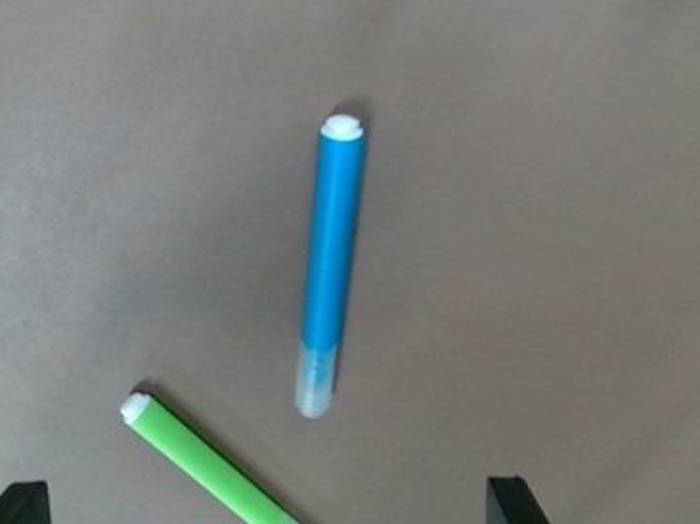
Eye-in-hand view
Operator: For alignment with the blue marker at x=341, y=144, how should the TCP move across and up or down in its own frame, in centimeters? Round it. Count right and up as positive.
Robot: [+2, +8]
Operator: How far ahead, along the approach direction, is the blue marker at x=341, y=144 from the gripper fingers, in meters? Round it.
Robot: 0.11
